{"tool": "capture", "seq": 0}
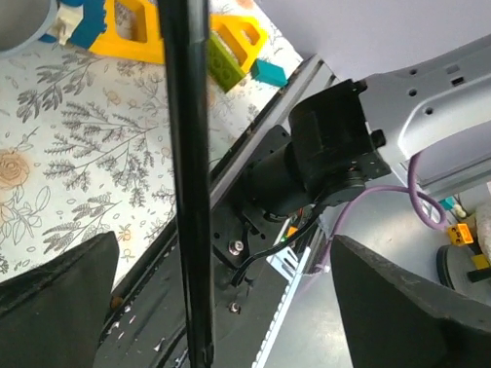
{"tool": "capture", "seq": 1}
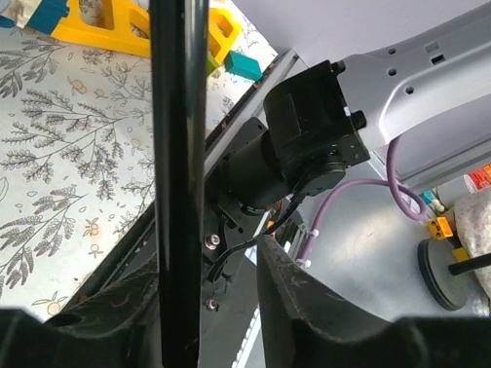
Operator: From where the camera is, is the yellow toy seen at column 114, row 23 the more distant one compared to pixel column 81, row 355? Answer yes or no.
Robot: yes
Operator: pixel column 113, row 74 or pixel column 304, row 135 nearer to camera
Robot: pixel column 304, row 135
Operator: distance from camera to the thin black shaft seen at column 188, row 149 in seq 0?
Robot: about 0.077 meters
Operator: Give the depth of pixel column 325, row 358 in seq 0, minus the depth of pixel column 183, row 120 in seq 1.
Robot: 0.347 meters
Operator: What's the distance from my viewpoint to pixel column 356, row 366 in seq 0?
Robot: about 0.117 meters
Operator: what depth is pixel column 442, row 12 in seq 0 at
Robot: about 0.566 meters
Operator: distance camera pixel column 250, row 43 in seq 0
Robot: about 0.556 meters
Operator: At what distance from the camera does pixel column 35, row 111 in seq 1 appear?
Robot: about 0.315 meters
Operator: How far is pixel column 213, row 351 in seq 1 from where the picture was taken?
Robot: about 0.323 meters
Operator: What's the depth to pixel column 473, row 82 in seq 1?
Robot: about 0.291 meters
